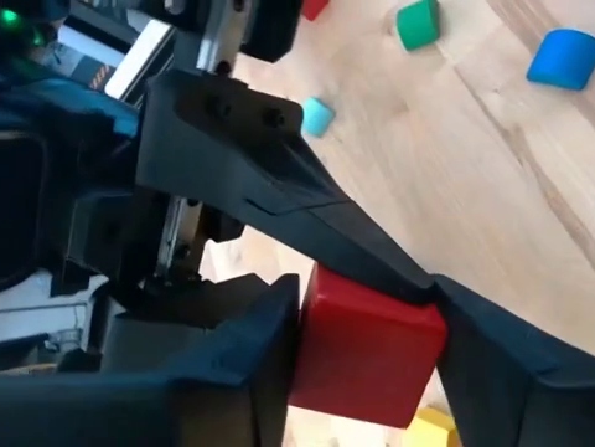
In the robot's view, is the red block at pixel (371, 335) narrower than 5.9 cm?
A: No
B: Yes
B
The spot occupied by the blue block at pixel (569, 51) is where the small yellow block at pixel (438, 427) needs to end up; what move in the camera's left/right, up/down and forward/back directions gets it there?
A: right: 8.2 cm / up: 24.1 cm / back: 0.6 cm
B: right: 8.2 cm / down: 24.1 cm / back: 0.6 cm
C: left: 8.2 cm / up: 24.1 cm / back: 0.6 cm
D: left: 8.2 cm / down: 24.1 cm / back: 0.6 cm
A
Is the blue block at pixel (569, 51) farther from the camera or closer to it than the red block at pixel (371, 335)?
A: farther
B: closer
A
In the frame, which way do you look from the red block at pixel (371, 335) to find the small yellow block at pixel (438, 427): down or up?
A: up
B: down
B
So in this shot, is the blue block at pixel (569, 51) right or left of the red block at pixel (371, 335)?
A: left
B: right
B
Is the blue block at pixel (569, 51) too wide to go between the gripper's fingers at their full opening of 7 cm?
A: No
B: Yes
A
